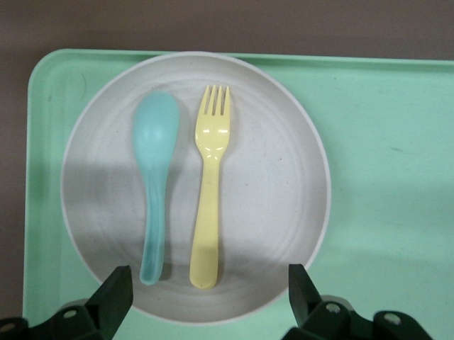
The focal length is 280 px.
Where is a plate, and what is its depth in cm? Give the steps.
Location: (274, 187)
Edges: (86, 107), (300, 263)
Apparent span = sqrt((300 - 86)^2 + (263 - 107)^2) = 265 px
True span ≈ 18.8 cm
Depth = focal length * true span / apparent span = 280 * 18.8 / 265 = 19.9 cm
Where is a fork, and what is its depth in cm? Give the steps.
Location: (213, 120)
Edges: (206, 288), (214, 85)
Apparent span = sqrt((214 - 206)^2 + (288 - 85)^2) = 203 px
True span ≈ 15.2 cm
Depth = focal length * true span / apparent span = 280 * 15.2 / 203 = 21.0 cm
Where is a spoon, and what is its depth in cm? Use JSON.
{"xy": [157, 118], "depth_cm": 19.2}
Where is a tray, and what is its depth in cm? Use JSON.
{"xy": [380, 112], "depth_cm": 20.2}
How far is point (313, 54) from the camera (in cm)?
20.8
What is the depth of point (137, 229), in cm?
22.0
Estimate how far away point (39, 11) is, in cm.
22.9
